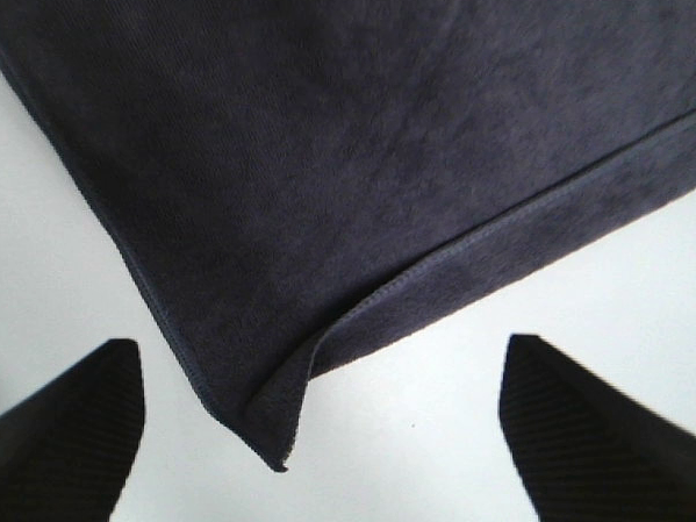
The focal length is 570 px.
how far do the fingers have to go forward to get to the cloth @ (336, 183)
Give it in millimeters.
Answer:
125 mm
